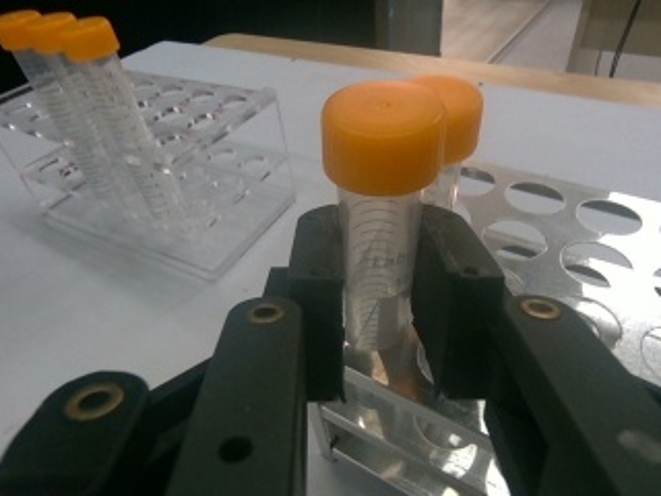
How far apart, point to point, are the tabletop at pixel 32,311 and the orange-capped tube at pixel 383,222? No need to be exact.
Approx. 24 centimetres
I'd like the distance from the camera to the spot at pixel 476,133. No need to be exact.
Approx. 9 centimetres
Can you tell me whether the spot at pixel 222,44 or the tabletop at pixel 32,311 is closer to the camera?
The tabletop at pixel 32,311
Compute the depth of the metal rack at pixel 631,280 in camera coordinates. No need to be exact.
Approx. 12 centimetres
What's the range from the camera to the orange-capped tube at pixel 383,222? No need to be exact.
Approx. 7 centimetres
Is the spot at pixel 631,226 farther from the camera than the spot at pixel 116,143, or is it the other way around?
The spot at pixel 116,143
